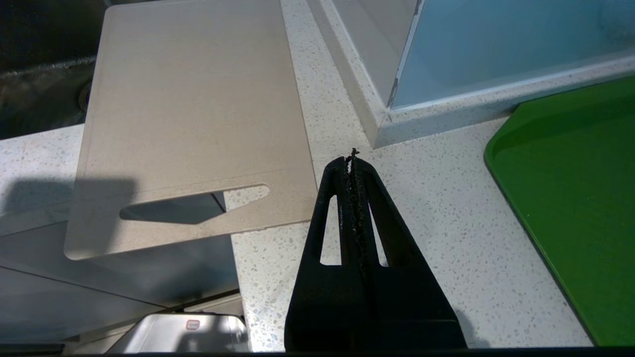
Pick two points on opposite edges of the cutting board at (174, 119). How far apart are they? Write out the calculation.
Physical span ≈ 24.8 cm
Edge pixels: (83, 135), (298, 98)
Span in the image = √((298 − 83)² + (135 − 98)²) = 218 px
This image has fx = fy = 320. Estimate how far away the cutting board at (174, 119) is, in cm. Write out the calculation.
Distance from the camera = focal length × physical span ÷ span in the image = 320 × 24.8 ÷ 218 = 36.4 cm
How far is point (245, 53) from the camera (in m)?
0.415
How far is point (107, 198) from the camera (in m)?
0.327
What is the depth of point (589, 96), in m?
0.375
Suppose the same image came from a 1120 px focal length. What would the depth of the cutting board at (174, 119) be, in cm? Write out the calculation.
Distance from the camera = focal length × physical span ÷ span in the image = 1120 × 24.8 ÷ 218 = 127.4 cm
